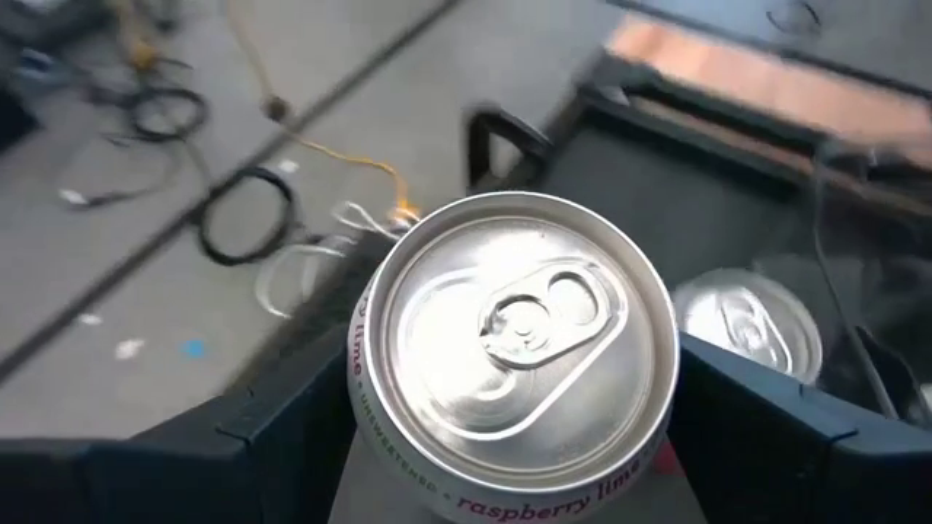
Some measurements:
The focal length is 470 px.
(1) How far the fingers are from the can seen at 516,342?
Solution: Around 25 mm, I'd say.
